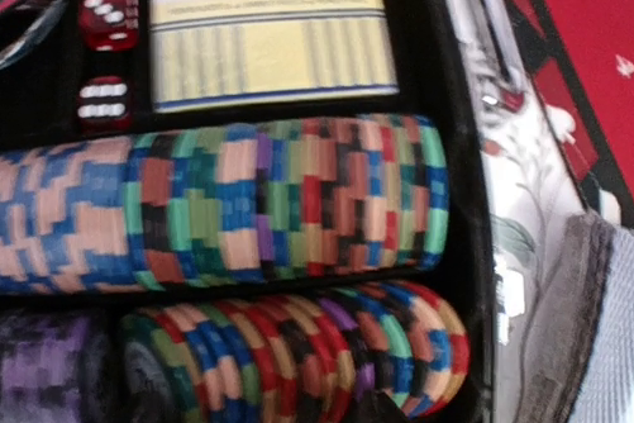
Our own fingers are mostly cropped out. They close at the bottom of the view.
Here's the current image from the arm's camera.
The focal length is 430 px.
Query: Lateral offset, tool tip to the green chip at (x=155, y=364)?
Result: Maybe 2.5 cm left.
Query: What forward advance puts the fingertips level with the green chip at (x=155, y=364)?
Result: Close to 0.6 cm.
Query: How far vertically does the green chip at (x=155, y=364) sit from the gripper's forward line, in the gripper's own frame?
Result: 1.0 cm up in the tool frame.
